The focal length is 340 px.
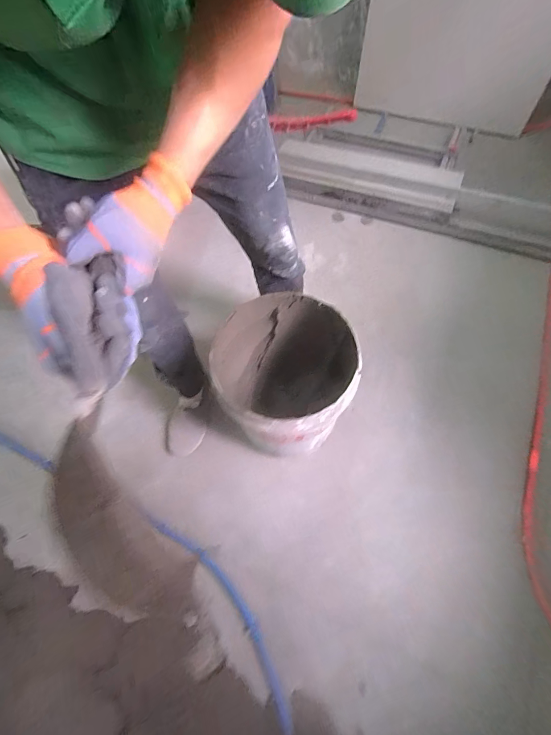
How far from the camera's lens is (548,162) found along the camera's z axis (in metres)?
1.41

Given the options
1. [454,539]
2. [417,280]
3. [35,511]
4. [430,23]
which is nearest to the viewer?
[454,539]

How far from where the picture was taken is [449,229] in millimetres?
1204

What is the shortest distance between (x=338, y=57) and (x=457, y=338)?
151.0cm

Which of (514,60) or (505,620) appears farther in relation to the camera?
(514,60)

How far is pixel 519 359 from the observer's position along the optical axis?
101.6 centimetres

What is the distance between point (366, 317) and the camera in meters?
1.15

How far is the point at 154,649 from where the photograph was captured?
0.72 meters

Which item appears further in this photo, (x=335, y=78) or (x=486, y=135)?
(x=335, y=78)

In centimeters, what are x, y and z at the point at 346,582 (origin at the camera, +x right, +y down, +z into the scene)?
(16.2, 49.1, 76.6)

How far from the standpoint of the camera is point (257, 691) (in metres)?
0.67

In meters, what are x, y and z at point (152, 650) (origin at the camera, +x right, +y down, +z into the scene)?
(-0.266, 0.610, 0.723)

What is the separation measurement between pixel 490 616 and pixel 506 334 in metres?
0.80

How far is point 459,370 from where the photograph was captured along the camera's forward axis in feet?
3.42

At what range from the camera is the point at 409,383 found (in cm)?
103.1

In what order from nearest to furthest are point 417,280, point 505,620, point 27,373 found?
point 505,620 → point 27,373 → point 417,280

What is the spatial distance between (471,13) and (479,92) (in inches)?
10.82

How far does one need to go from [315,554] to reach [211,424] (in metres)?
0.42

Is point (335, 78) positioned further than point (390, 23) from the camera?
Yes

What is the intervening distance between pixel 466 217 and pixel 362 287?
1.410 ft

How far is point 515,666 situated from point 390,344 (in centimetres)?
80.3

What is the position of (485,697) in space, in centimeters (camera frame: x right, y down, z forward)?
(39.4, 61.9, 62.9)

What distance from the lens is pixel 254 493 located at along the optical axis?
881mm
